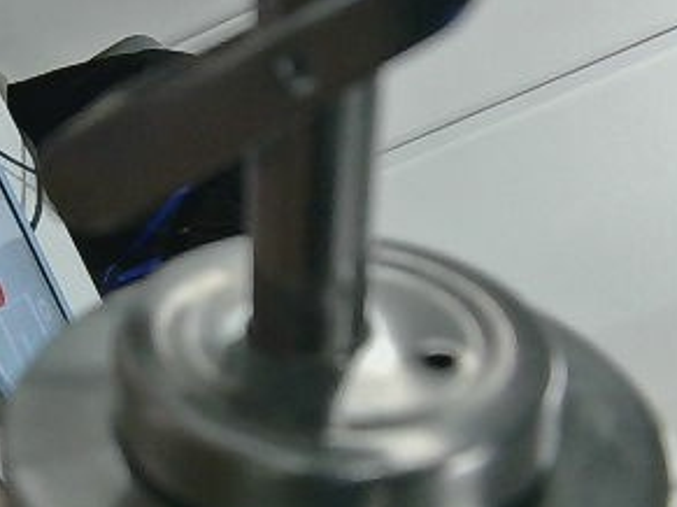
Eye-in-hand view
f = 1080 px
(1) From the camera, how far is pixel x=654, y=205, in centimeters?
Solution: 255.0 cm
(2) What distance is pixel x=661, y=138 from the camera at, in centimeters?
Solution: 251.8 cm
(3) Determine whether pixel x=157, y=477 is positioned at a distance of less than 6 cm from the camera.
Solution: no
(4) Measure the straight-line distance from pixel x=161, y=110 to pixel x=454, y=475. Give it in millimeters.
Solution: 58 mm
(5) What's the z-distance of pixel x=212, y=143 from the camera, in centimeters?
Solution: 13.8 cm
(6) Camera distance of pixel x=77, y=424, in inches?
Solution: 5.9 in
